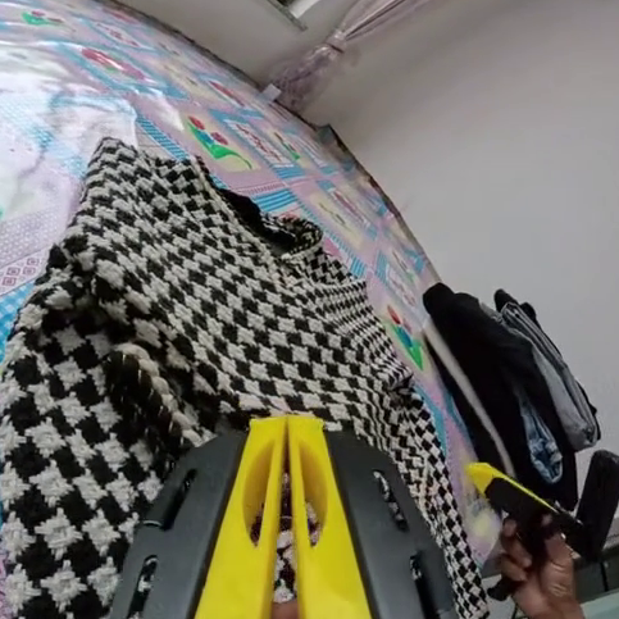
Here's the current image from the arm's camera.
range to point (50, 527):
4.2 inches.
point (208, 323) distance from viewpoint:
9.2 inches.
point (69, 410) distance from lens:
5.9 inches.
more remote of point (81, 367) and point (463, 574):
Point (463, 574).
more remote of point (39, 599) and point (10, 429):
Point (10, 429).
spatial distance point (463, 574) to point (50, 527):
17.9 inches.
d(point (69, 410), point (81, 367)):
1.1 inches.
